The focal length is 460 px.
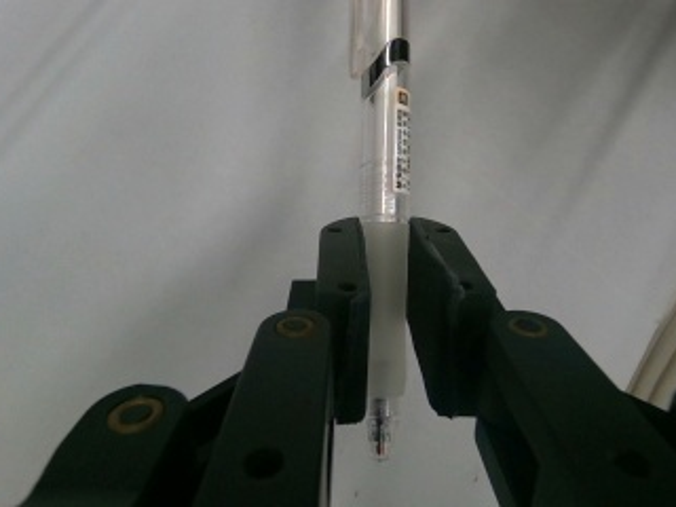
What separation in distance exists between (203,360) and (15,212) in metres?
0.065

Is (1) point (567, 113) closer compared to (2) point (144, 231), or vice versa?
(2) point (144, 231)

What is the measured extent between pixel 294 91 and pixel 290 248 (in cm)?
5.0

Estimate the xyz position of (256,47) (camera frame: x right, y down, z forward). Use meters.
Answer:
(-0.025, -0.065, 0.144)

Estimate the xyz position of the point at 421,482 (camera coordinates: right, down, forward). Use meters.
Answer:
(0.028, 0.077, 0.152)

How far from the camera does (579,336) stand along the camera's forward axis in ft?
0.550

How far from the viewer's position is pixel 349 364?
0.078m

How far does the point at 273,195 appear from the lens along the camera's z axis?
144 mm

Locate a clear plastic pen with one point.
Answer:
(391,159)

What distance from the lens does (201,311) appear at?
0.137 meters

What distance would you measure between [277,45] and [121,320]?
3.78 inches

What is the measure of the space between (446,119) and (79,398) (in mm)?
143

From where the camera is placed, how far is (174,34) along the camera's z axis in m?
0.139

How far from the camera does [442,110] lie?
0.158 metres

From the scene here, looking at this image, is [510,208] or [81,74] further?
[510,208]

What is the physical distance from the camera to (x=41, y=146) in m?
0.130

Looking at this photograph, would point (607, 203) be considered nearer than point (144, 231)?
No

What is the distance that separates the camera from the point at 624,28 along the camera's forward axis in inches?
6.96
